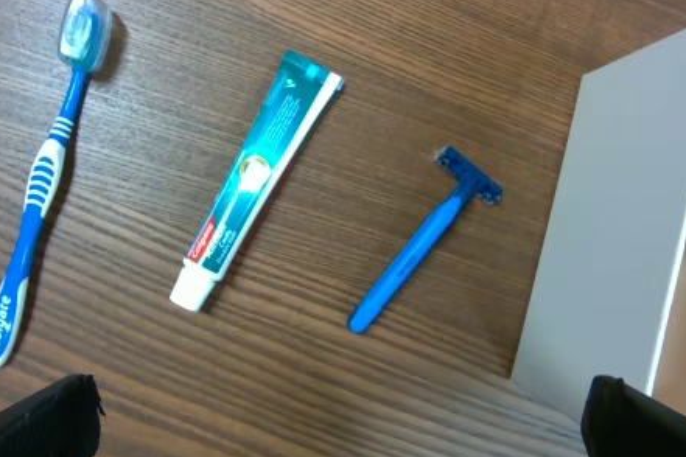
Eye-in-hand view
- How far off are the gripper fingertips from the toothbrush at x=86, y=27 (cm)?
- 22.4 cm
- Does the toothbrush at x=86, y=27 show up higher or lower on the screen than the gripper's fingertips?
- higher
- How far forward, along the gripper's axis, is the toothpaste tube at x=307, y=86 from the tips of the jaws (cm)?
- 19.7 cm
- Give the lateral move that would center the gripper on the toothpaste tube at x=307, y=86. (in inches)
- left: 0.8 in
